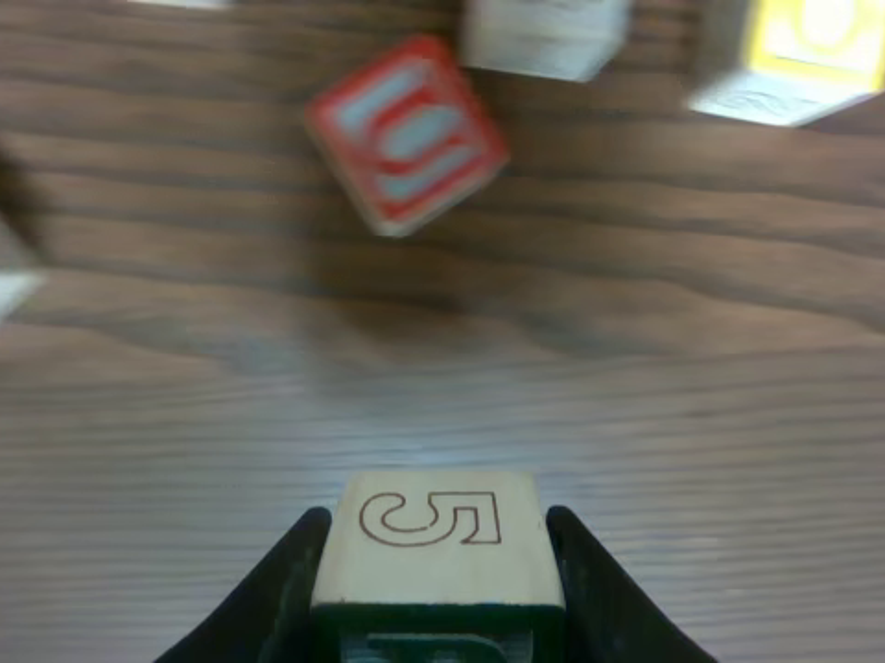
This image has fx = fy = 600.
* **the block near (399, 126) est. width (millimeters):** 32
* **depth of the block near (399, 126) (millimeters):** 123
